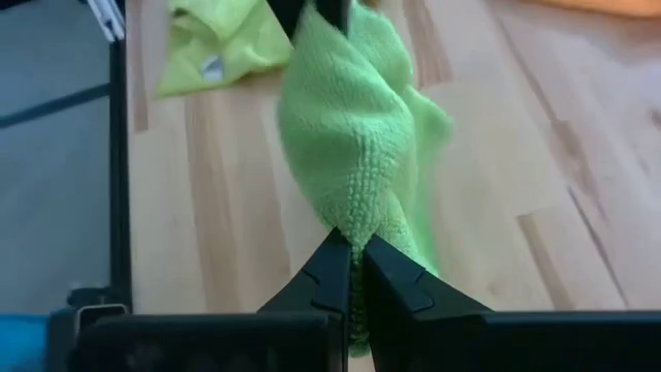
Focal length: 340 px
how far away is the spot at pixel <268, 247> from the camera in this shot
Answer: Approx. 0.276 m
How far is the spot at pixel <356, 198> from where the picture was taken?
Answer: Approx. 0.096 m
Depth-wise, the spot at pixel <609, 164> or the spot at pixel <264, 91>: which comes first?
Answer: The spot at pixel <609, 164>
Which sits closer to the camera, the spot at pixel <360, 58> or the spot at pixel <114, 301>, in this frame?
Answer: The spot at pixel <360, 58>
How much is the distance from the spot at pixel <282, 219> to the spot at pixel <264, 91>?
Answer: Approx. 0.127 m
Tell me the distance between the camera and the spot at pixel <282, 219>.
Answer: Approx. 0.281 m
